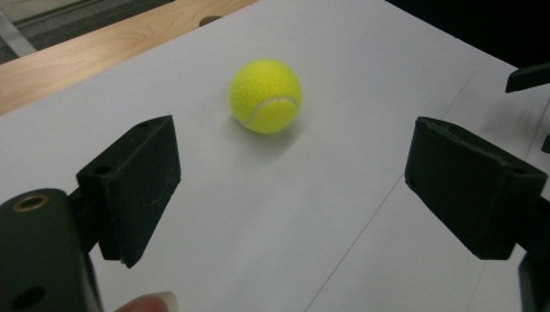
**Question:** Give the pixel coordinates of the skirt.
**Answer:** Skirt not visible.

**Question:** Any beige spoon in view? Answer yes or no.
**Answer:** No.

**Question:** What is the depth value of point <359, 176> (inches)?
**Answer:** 10.4 inches.

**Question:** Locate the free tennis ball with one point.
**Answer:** <266, 96>

